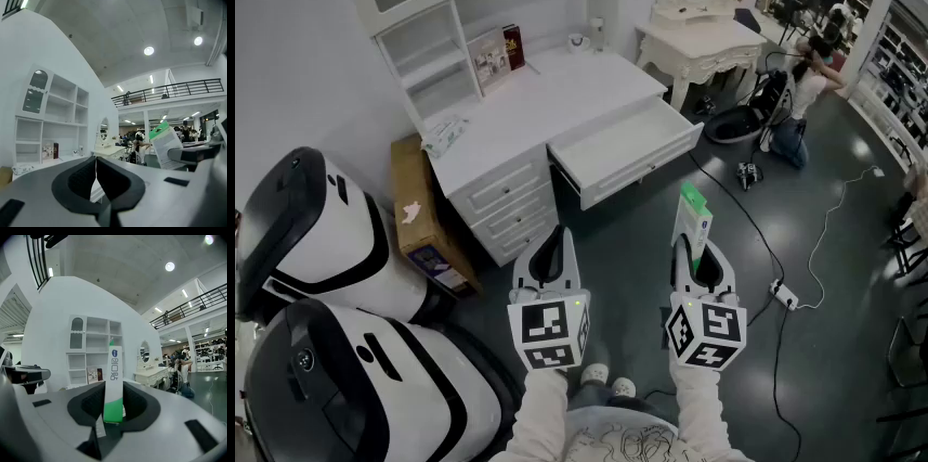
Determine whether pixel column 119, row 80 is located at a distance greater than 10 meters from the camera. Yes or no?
no

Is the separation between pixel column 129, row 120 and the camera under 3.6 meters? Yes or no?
no

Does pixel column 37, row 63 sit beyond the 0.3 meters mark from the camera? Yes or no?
yes

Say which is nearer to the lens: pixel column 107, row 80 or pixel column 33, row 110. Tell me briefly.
Pixel column 33, row 110, it seems.

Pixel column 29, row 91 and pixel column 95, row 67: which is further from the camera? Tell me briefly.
Pixel column 95, row 67 is further away.

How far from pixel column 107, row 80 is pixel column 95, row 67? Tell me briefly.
approx 1.40 meters

